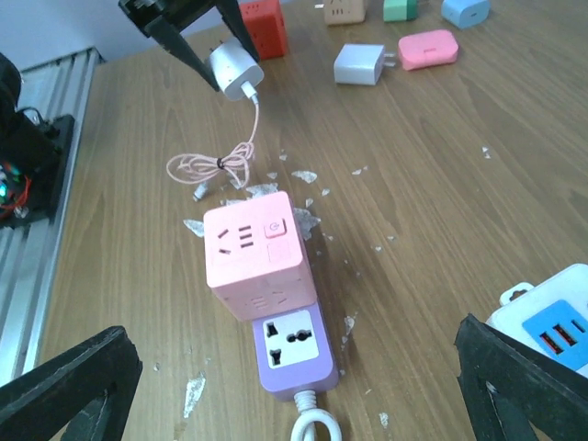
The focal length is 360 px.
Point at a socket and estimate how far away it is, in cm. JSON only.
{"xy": [292, 348], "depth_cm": 23.7}
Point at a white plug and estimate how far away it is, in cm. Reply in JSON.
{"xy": [235, 69], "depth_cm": 34.0}
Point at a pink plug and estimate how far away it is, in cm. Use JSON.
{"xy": [258, 268], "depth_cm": 21.0}
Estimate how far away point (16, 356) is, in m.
0.31
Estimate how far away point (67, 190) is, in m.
0.43
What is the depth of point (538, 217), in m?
0.29
